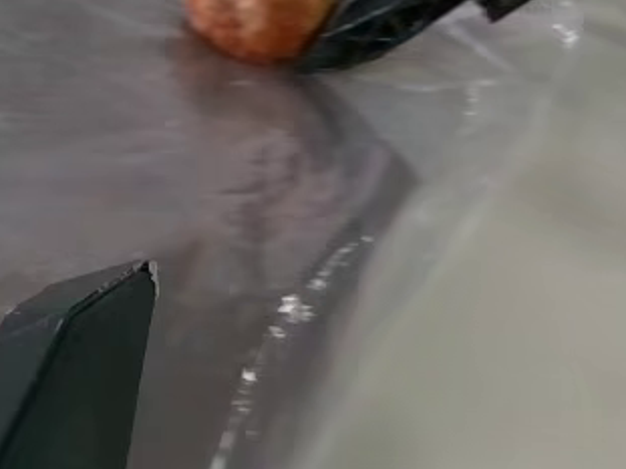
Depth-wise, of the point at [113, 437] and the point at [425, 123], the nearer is the point at [113, 437].
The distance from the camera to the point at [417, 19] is 10 inches.
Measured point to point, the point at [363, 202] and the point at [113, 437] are 6 inches apart.
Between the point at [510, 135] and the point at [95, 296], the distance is 8 inches.
